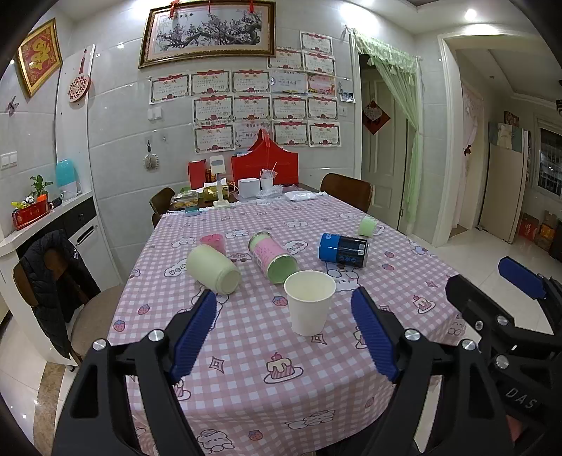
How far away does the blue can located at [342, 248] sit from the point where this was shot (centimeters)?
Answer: 46.6 cm from the camera.
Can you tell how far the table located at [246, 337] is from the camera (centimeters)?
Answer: That's 31.1 cm.
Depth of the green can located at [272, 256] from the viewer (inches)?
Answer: Estimated at 16.6 in.
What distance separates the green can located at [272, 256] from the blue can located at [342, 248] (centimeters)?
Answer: approx 16.0 cm
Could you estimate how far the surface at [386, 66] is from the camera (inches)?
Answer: That's 54.1 in.
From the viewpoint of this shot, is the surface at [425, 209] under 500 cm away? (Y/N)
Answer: Y
